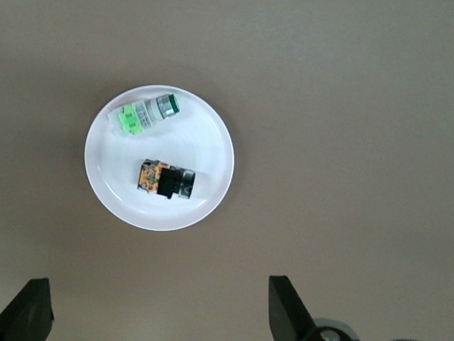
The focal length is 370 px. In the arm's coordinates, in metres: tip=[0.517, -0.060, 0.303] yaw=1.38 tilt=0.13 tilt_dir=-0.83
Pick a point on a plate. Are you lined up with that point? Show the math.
Plate: pixel (191, 140)
Going straight down, the gripper lands at: (191, 142)
Error right in the image ≈ -0.001 m
Error up in the image ≈ 0.003 m
Image right, in the arm's axes = (cos(yaw), sin(yaw)) = (cos(1.38), sin(1.38)) = (0.190, 0.982)
Image up, in the arm's axes = (-sin(yaw), cos(yaw)) = (-0.982, 0.190)
Move = error right · image right + error up · image up = -0.001 · (0.190, 0.982) + 0.003 · (-0.982, 0.190) = (-0.003, 0.000) m
Target = tip + move = (0.517, -0.060) + (-0.003, 0.000) = (0.514, -0.060) m
Distance to move = √((-0.003)² + 0.000²) = 0.003 m
Lined up (within 0.02 m)? 0.003 < 0.02, so yes
